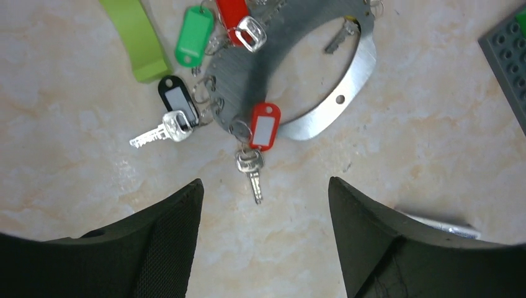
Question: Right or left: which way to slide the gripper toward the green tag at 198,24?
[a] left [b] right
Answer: [a] left

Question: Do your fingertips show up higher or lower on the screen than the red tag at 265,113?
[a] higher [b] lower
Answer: [b] lower

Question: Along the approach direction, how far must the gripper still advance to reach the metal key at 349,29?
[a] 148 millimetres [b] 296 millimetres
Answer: [a] 148 millimetres

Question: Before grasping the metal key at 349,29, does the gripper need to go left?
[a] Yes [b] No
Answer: [b] No

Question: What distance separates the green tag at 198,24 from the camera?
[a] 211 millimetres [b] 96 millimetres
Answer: [a] 211 millimetres

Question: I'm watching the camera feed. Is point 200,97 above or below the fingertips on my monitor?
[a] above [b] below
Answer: [a] above

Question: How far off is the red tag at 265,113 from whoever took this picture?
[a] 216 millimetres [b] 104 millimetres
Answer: [a] 216 millimetres

